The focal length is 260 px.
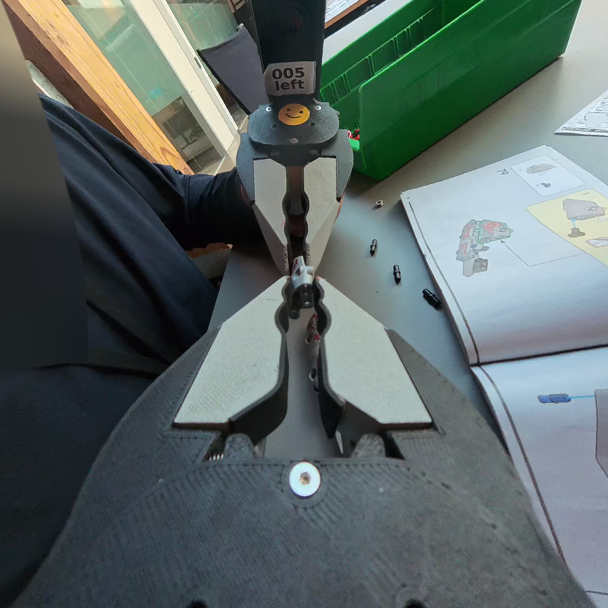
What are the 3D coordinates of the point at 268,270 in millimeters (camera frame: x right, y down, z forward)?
(-44, -41, 309)

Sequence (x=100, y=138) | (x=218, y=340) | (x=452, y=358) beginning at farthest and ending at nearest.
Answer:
(x=100, y=138) → (x=452, y=358) → (x=218, y=340)

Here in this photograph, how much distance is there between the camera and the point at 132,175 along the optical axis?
344 mm

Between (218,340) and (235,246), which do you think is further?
(235,246)

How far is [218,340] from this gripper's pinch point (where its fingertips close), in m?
0.075

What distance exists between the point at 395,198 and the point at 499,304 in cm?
17.7

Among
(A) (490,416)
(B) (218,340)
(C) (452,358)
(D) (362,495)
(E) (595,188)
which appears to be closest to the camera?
(D) (362,495)

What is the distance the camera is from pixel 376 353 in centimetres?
8.5

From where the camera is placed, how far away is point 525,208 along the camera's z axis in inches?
7.83

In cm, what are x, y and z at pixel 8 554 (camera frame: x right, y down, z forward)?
(-17.8, 15.1, 15.4)

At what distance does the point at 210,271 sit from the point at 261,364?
46.1 cm

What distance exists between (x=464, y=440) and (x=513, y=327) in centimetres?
11.6

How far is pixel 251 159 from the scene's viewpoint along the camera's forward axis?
19.9 centimetres

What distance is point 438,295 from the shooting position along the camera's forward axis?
19.1 centimetres

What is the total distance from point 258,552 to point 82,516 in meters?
0.035

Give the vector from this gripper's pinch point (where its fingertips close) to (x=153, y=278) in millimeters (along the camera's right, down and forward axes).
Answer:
(-161, -13, 121)

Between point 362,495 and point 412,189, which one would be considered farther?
point 412,189

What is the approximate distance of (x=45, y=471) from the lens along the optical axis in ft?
0.558

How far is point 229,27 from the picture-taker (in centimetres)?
487.0

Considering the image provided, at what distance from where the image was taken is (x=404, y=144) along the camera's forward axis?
29.3cm

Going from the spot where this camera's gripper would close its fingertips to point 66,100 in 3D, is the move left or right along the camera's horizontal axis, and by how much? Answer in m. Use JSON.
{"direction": "left", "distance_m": 0.610}

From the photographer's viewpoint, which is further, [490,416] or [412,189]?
[412,189]

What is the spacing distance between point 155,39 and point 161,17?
644 mm

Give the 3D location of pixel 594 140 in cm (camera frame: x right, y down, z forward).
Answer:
(24.3, -13.7, 21.3)

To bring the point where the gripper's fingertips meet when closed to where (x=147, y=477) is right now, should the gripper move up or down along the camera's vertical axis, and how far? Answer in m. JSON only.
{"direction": "down", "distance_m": 0.050}

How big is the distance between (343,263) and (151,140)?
876 millimetres

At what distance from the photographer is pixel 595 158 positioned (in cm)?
20.3
